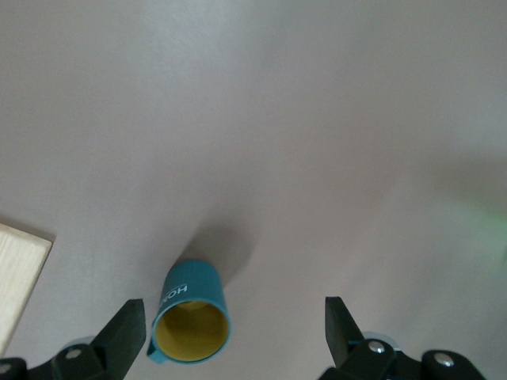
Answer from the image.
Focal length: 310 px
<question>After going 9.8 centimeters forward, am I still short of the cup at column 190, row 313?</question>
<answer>Yes.</answer>
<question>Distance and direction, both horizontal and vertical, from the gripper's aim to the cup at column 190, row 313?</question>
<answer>Left: 7.0 centimeters; down: 12.1 centimeters.</answer>
